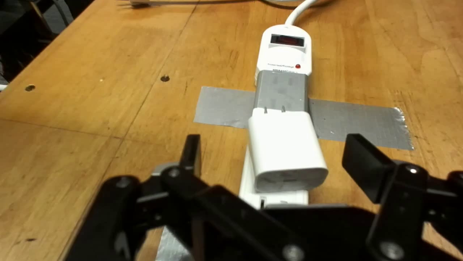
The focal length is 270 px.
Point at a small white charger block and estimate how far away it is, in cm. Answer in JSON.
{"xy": [287, 156], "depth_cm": 16.2}
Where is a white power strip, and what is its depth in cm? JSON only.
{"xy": [259, 200], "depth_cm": 16.3}
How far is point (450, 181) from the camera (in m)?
0.106
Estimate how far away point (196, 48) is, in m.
0.306
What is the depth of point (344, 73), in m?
0.281
